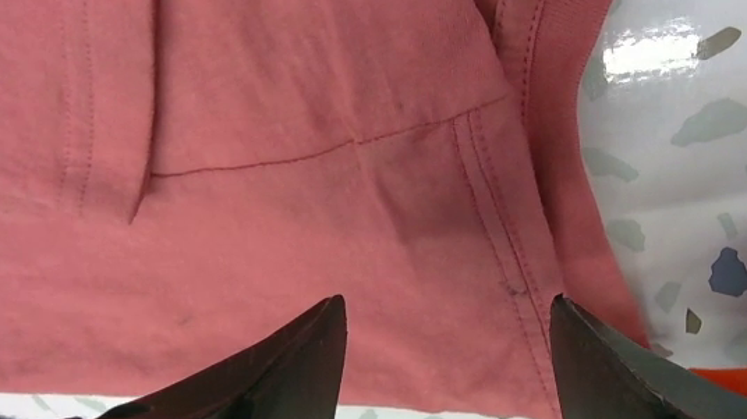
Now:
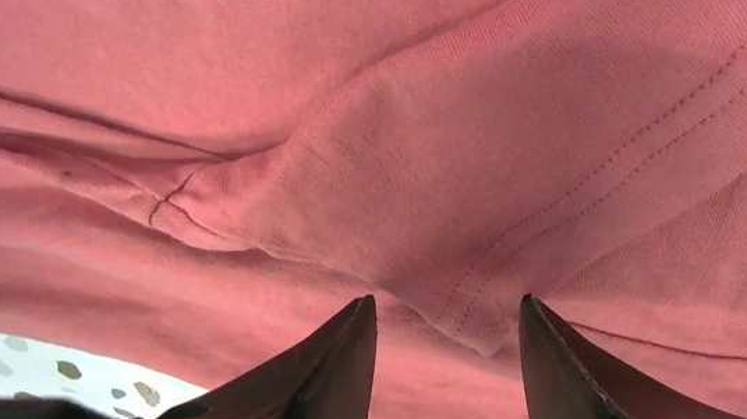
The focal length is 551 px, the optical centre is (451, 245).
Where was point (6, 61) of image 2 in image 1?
out of view
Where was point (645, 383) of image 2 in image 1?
on the gripper
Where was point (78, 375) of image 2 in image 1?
out of view
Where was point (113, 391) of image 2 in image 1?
out of view
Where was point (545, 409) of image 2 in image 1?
on the gripper
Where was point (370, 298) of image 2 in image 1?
on the gripper
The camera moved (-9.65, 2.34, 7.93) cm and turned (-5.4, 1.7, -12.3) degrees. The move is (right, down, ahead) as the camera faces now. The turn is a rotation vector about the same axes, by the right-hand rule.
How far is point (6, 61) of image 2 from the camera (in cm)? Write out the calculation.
Match in image 1: out of view, so can't triangulate
Depth ≈ 14.7 cm
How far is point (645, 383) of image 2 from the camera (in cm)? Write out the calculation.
Match in image 1: it moves with the camera, so can't triangulate
Depth ≈ 8.7 cm
